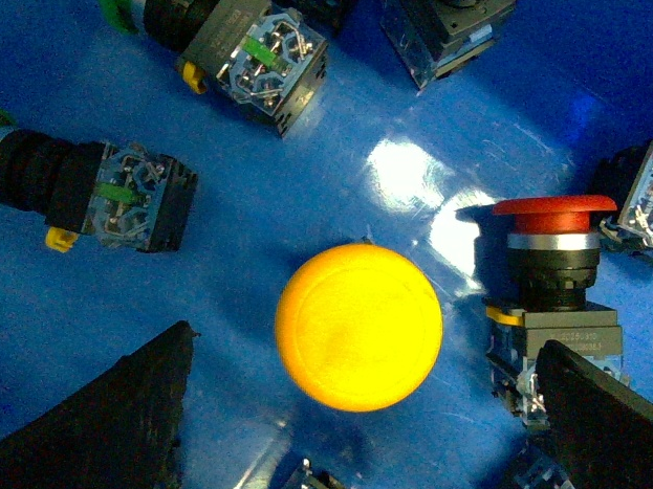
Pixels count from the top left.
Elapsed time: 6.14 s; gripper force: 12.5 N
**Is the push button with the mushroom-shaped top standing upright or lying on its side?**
It is lying on its side.

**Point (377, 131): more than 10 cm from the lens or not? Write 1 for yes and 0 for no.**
1

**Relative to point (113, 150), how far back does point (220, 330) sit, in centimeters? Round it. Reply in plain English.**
3 cm.

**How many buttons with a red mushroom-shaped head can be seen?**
There is one button with a red mushroom-shaped head.

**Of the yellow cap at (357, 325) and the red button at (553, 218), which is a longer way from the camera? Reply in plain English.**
That would be the red button.

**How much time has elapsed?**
The elapsed time is 6.14 s.

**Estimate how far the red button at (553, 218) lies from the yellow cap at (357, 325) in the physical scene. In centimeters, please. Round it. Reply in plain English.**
The distance is about 8 cm.

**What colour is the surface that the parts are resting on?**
Blue

